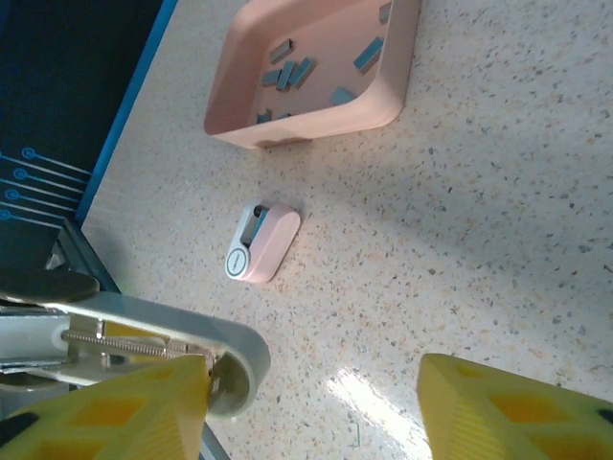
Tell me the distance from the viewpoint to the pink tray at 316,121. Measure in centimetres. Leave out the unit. 25.3
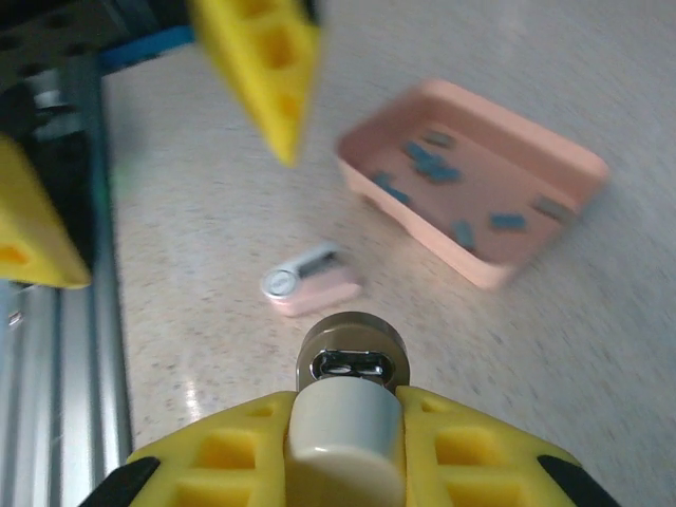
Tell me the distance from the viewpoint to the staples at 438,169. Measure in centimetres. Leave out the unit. 36.4
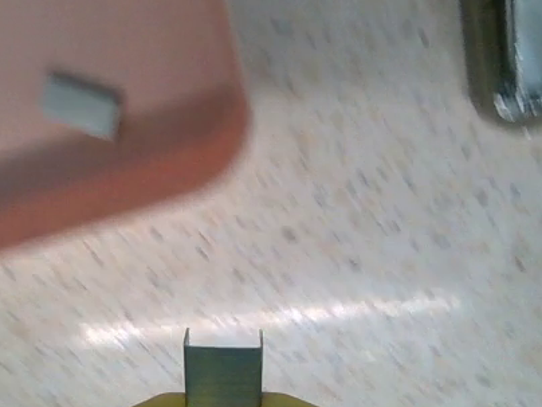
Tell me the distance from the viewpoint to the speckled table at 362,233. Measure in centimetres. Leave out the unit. 17.9
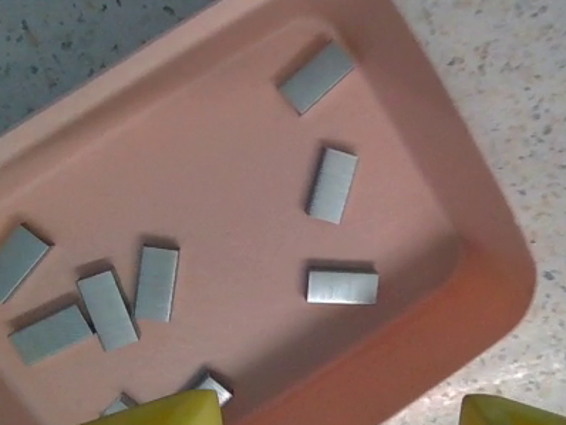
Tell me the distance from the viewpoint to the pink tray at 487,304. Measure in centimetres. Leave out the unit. 18.6
